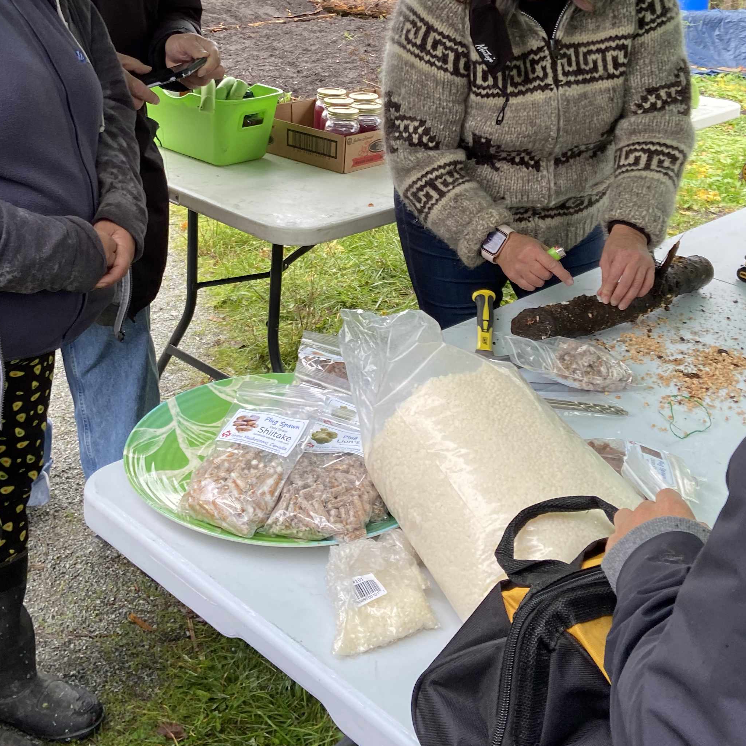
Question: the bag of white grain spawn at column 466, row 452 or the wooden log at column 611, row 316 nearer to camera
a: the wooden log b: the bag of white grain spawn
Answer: b: the bag of white grain spawn

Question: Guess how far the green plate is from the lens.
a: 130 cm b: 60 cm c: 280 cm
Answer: a: 130 cm

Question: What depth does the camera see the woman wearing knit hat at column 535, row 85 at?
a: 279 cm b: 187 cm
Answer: b: 187 cm

